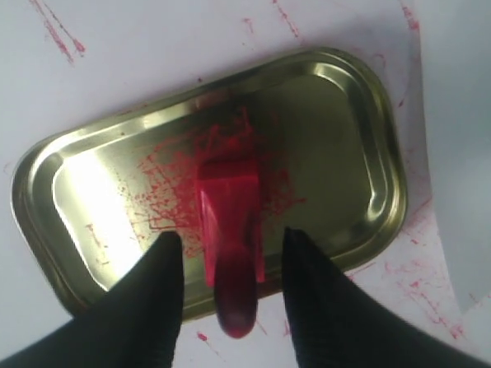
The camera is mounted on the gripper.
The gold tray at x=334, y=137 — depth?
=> 15.0 cm
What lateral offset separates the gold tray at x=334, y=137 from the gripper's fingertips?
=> 3.8 cm to the right
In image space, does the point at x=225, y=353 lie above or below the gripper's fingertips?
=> below
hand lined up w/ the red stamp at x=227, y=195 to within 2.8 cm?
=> yes
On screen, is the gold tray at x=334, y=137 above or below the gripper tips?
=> above
